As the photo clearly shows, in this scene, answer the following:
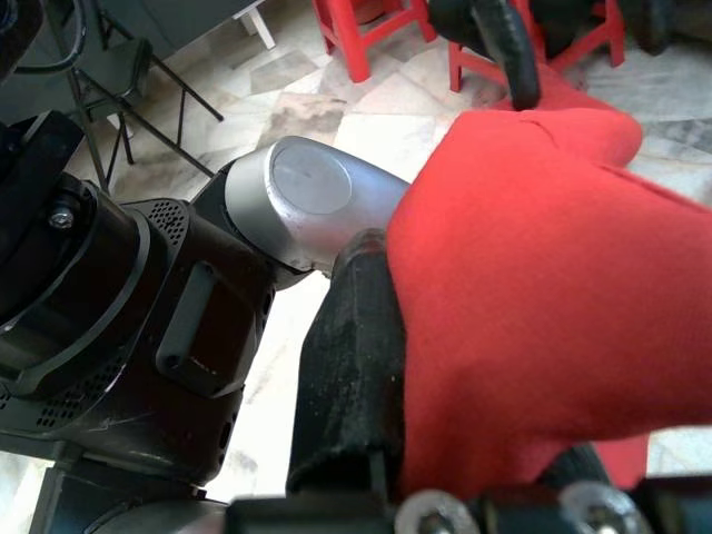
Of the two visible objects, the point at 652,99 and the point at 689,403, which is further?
the point at 652,99

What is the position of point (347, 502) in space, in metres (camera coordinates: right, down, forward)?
(-0.001, 0.033, 0.062)

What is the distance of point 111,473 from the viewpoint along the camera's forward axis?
6.98 inches

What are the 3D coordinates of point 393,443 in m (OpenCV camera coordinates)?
(0.007, 0.031, 0.076)

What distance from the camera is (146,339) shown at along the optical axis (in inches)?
5.96

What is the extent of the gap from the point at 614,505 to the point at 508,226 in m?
0.04

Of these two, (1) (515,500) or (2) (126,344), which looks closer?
(1) (515,500)

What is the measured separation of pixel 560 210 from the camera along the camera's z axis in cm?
7.7

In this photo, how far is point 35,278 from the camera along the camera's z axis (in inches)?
4.98

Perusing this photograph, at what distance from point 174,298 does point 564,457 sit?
13.2 cm

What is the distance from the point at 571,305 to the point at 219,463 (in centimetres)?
18.2

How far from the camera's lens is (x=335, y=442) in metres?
0.08

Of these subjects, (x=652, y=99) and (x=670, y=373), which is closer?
(x=670, y=373)

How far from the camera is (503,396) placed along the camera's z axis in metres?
0.07

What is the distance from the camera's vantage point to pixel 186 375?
0.545 ft

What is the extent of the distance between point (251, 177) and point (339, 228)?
2.41 inches

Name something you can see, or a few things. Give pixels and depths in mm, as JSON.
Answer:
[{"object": "red fabric", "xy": [556, 278], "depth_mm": 74}]

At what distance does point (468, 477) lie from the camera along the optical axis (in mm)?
79
